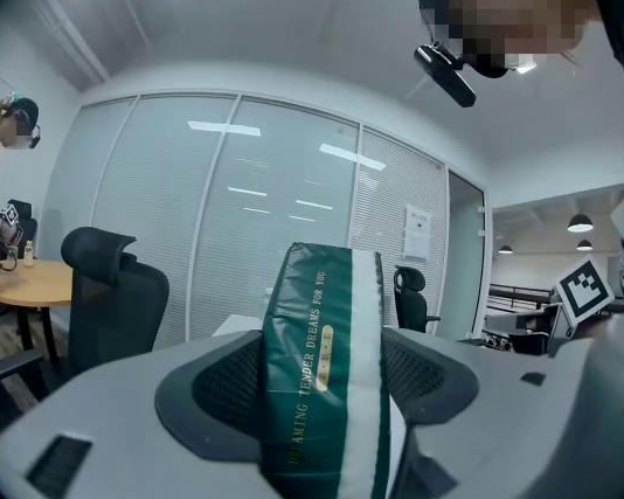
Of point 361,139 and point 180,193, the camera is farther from point 361,139.
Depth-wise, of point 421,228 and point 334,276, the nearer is point 334,276.
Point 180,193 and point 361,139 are 60.0 inches apart.
